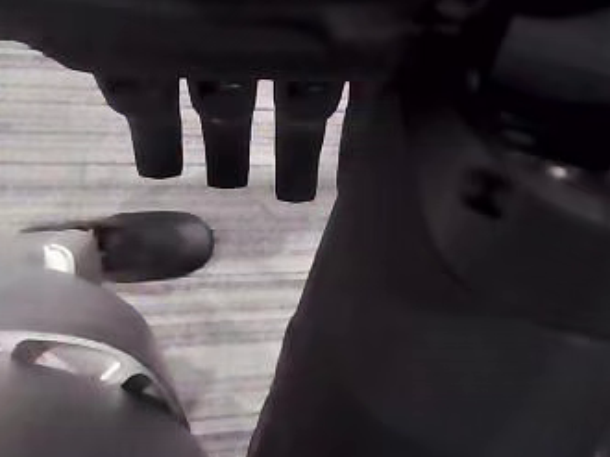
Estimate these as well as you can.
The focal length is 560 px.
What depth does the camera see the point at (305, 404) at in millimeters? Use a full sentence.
In this image, the depth of the point at (305, 404) is roughly 75 mm.
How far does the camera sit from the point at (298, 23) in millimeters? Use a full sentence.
The camera sees the point at (298, 23) at a depth of 61 mm.
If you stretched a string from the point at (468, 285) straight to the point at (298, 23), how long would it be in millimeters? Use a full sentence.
Measured point to point, the point at (468, 285) and the point at (298, 23) are 34 mm apart.
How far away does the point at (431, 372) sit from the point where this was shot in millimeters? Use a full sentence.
The distance from the camera to the point at (431, 372) is 64 mm.
